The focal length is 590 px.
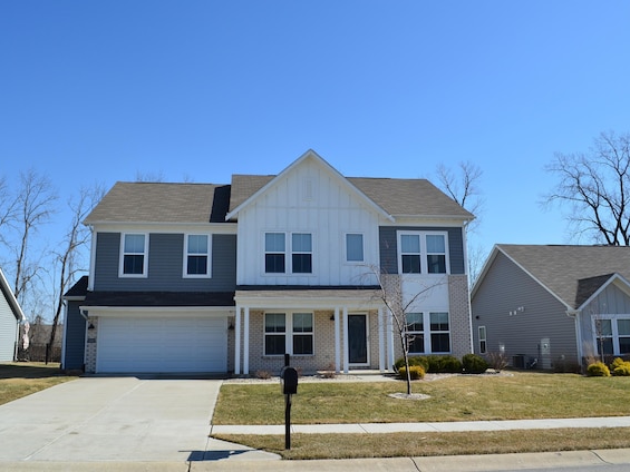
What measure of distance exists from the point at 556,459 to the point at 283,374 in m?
4.73

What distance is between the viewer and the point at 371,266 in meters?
23.7

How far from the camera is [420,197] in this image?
27.4 meters

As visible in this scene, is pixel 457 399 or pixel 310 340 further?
pixel 310 340

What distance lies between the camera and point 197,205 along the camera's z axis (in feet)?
86.3

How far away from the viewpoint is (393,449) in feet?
32.9

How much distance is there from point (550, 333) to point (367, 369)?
9.60 meters

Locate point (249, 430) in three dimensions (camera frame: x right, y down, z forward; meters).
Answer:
(-1.32, 3.90, 11.81)

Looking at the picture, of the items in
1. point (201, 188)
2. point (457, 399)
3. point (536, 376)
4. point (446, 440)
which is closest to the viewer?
point (446, 440)

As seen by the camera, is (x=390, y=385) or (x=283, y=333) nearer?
(x=390, y=385)

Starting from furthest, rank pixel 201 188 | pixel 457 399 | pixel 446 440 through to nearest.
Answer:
pixel 201 188 → pixel 457 399 → pixel 446 440

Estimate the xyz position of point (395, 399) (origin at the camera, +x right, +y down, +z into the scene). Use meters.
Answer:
(2.14, 4.36, 15.82)

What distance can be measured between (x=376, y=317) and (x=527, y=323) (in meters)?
9.83

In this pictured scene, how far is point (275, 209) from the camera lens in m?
24.4

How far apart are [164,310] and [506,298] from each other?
1853 cm

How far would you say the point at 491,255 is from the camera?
33.4 metres

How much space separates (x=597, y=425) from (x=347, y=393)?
21.0 ft

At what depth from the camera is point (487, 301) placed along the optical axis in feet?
112

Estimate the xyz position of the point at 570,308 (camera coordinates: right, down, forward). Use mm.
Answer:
(11118, 3182, 25984)

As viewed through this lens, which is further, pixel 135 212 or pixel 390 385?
pixel 135 212

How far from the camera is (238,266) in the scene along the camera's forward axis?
23.7 meters

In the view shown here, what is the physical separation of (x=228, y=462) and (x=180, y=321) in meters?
15.2

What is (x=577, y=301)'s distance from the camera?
1039 inches
